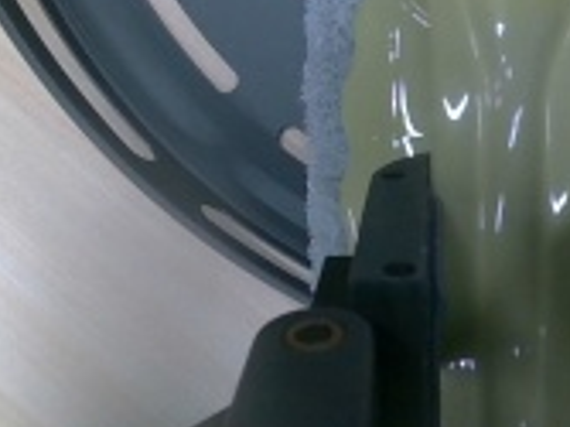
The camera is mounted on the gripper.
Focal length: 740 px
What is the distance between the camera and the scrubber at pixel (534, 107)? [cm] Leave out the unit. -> 9.0
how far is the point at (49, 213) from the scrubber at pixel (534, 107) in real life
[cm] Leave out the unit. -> 20.9
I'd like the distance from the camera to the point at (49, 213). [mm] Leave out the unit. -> 269
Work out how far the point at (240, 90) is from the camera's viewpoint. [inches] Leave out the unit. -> 9.7
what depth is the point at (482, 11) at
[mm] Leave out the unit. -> 93
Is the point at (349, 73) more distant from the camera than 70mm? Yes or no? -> Yes
